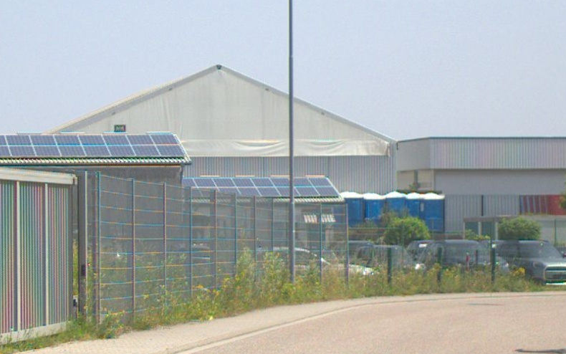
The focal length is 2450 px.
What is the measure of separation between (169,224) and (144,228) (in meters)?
1.78

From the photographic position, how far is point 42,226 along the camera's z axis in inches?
1134

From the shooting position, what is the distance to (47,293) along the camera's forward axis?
2887 centimetres

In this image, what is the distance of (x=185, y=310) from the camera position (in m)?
35.7

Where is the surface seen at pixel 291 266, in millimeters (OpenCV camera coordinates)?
(150, 1664, 46088)

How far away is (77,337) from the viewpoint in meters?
29.6

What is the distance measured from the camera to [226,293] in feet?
129

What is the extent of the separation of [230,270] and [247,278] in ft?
2.94

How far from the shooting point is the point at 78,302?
100ft

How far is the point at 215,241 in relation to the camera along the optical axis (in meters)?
39.3

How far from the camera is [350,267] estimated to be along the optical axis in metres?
54.5

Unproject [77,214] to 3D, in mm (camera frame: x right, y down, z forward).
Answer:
(-2566, 466, 30537)

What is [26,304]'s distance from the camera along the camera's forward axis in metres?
27.9

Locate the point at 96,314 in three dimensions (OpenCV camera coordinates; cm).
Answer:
(-237, 173, 3109)
